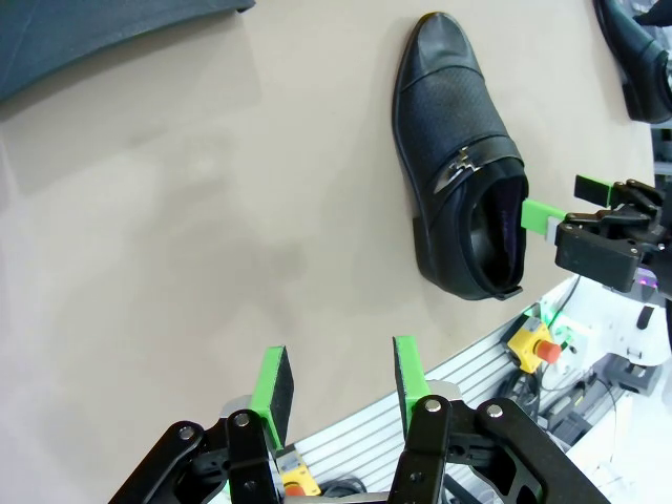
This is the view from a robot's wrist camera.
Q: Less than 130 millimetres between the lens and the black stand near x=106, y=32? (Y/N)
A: N
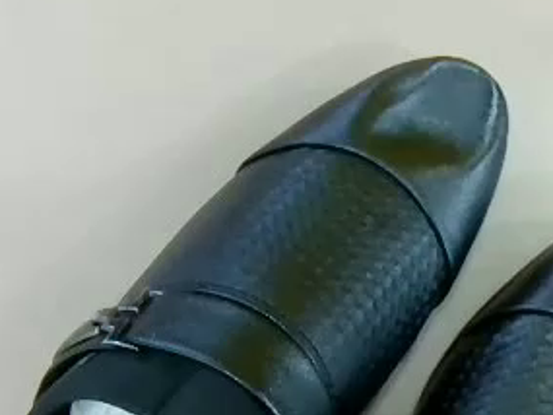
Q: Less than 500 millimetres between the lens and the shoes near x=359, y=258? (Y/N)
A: Y
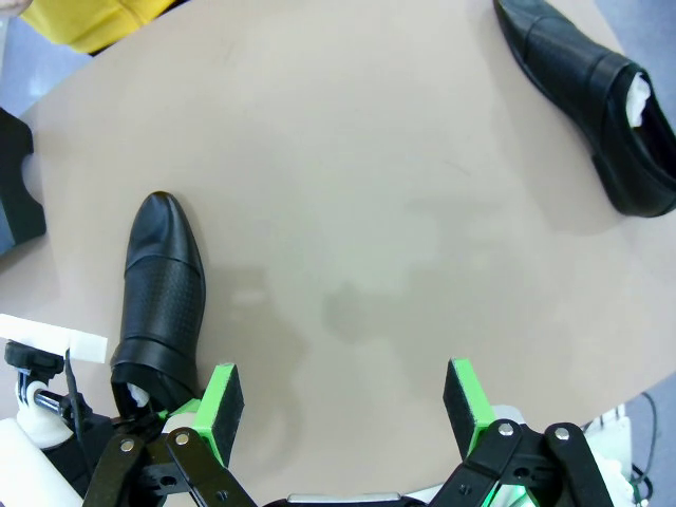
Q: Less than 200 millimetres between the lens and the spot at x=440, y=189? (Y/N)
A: N
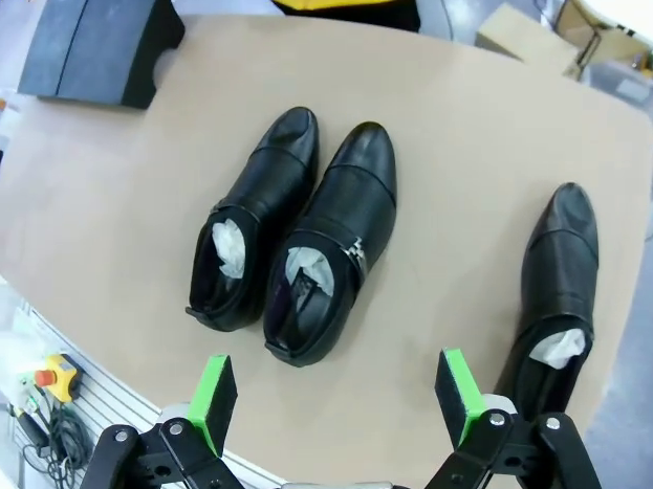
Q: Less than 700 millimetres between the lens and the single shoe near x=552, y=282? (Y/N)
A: Y
